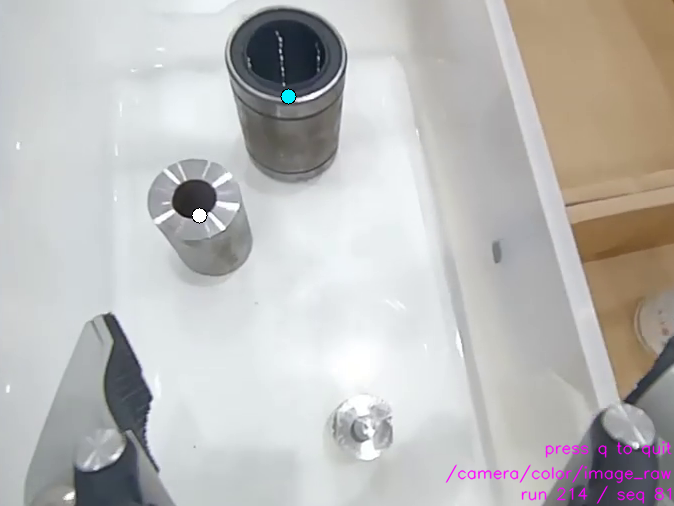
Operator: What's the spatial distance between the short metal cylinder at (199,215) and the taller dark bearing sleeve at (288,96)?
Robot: 65 mm.
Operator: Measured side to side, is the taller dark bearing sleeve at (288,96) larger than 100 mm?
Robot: No.
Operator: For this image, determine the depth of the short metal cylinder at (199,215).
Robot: 210 mm.
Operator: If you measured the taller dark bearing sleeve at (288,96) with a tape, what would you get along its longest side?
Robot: 79 mm.
